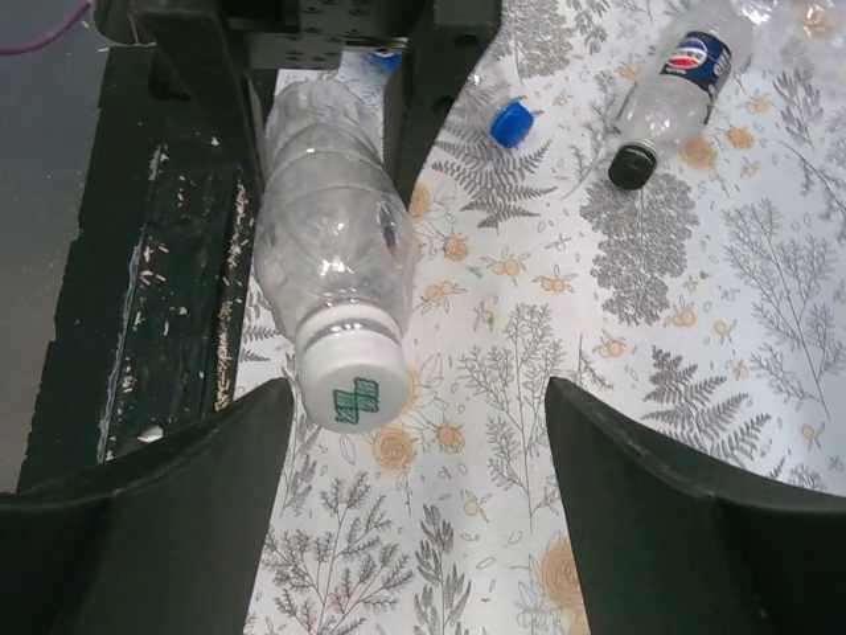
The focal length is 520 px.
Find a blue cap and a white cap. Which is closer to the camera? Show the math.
Blue cap: at (512, 125), depth ≈ 37.4 cm
White cap: at (353, 371), depth ≈ 13.4 cm
Depths: 13.4 < 37.4
Answer: white cap
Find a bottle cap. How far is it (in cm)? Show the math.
Pixel: (632, 166)
Edge pixels: (621, 188), (642, 147)
Apparent span = √((642 - 621)² + (188 - 147)²) = 46 px
True span ≈ 3.1 cm
Distance from the camera = focal length · true span / apparent span = 520 · 3.1 / 46 = 35.0 cm
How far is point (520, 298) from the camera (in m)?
0.381
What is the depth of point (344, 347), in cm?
13.4
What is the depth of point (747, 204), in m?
0.399
